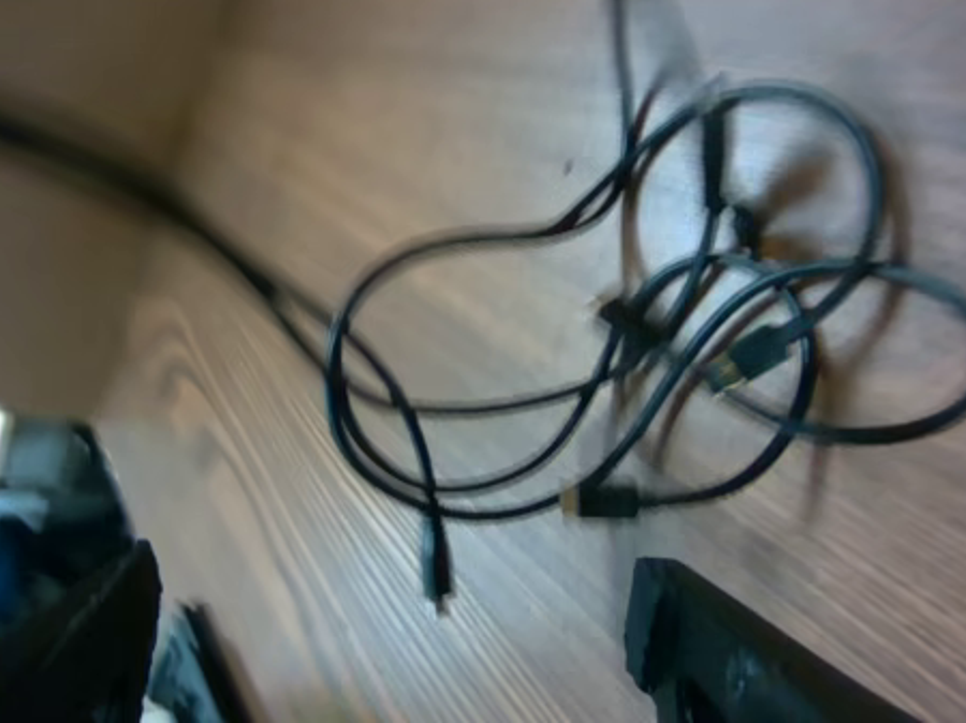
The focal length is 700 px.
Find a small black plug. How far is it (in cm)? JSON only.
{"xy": [756, 355], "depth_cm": 27.8}
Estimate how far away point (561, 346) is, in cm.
35.4
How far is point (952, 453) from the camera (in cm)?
22.6
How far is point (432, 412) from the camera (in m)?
0.42
